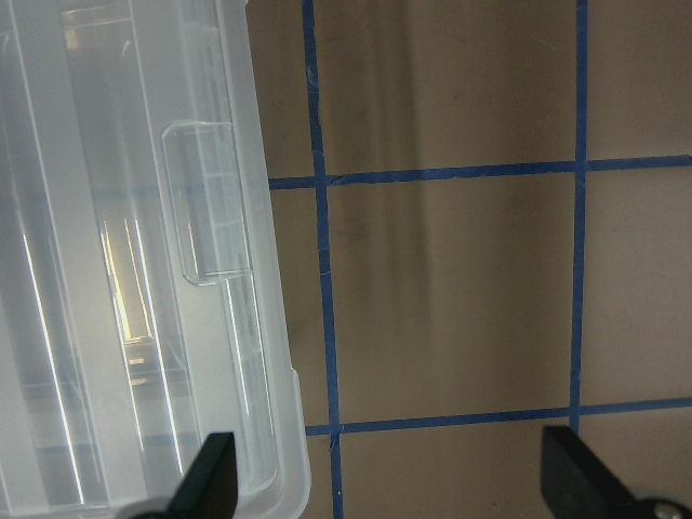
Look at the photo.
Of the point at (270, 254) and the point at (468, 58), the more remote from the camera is the point at (468, 58).
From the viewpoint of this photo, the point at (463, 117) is 446 mm away.
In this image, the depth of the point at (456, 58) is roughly 437 mm.
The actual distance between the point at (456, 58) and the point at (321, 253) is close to 208 mm.
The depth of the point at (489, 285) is 472 mm.
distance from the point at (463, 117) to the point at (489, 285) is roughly 156 mm
